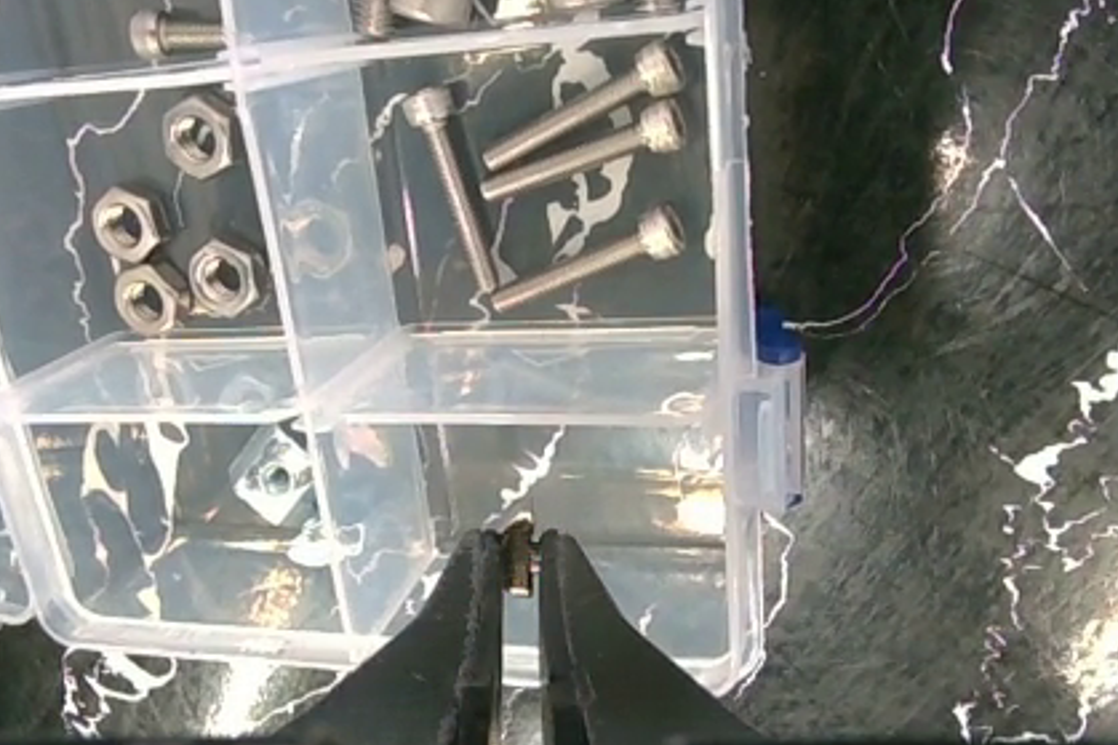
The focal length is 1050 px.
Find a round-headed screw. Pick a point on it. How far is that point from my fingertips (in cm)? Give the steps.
Where the fingertips would meet: at (521, 553), depth ≈ 14.9 cm
Round-headed screw: at (657, 73), depth ≈ 16.1 cm
Forward = object depth − fingertip depth = 16.1 − 14.9 = 1.2 cm
Right of the fingertips ≈ 2.1 cm
Down from the fingertips ≈ -7.2 cm
Total distance = √(forward² + right² + down²) = √(1.2² + 2.1² + (-7.2)²) = 7.6 cm
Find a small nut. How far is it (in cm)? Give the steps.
Pixel: (129, 225)
Opposite edges: (102, 196), (153, 247)
Size in the image = √((153 − 102)² + (247 − 196)²) = 72 px
Real size ≈ 1.3 cm
Distance = focal length × real size / size in the image = 1050 × 1.3 / 72 = 19.0 cm
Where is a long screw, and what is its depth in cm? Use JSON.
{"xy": [657, 132], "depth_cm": 16.4}
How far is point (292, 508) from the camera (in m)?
0.216
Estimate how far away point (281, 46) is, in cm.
15.4
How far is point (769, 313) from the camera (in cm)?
17.1
